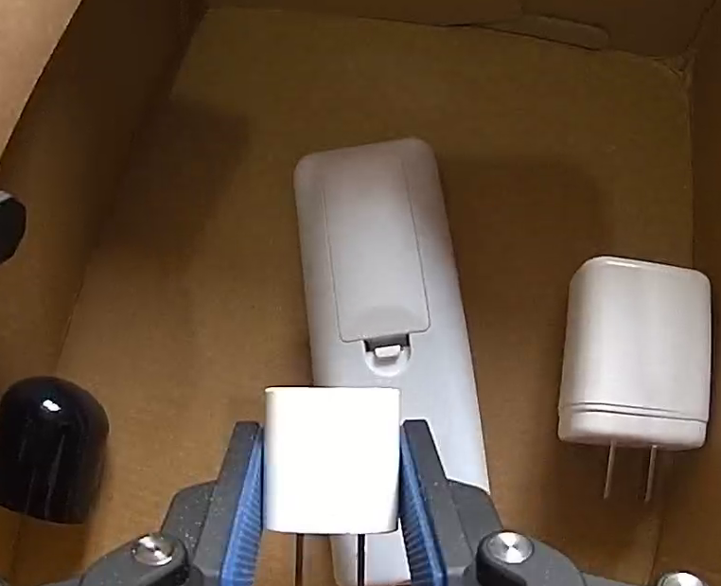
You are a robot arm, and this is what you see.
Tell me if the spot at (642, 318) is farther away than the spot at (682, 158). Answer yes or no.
no
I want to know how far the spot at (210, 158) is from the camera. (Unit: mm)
about 205 mm
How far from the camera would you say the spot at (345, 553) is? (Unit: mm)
about 151 mm
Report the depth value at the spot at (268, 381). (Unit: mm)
about 180 mm
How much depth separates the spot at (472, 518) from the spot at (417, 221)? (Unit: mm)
about 77 mm
